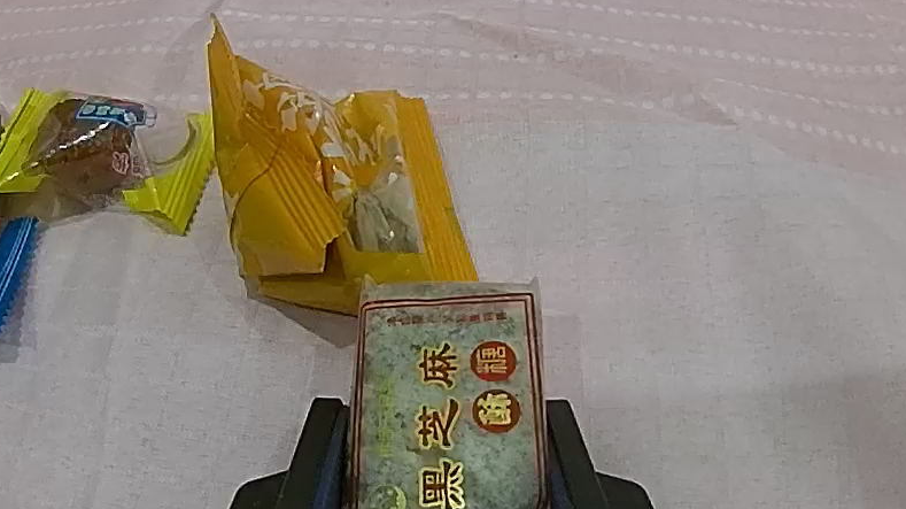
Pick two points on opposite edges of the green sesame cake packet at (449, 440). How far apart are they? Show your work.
Actual size ≈ 2.9 cm
Endpoints: (351, 439), (543, 441)
Size in the image = sqrt((543 - 351)^2 + (441 - 439)^2) = 192 px
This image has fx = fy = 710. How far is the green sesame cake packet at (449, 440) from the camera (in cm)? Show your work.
Distance = focal length * actual size / size in the image = 710 * 2.9 / 192 = 10.7 cm
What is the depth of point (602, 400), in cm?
13.3
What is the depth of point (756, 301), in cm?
14.7
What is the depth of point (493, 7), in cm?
21.9
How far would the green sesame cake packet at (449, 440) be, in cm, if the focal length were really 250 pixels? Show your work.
Distance = focal length * actual size / size in the image = 250 * 2.9 / 192 = 3.8 cm
